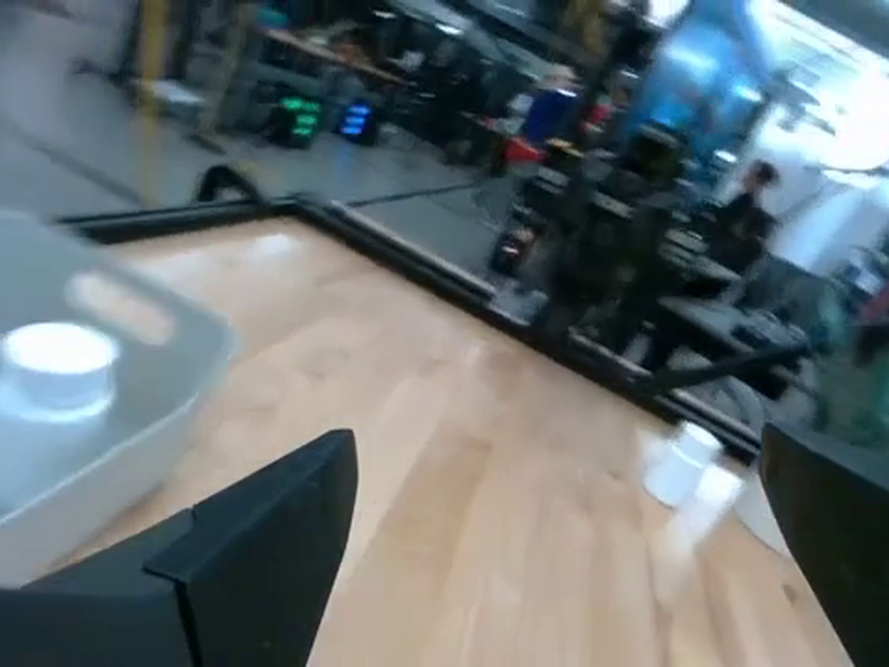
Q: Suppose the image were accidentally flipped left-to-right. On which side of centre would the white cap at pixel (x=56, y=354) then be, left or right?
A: right
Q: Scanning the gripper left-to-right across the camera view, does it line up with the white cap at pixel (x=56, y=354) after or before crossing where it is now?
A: before
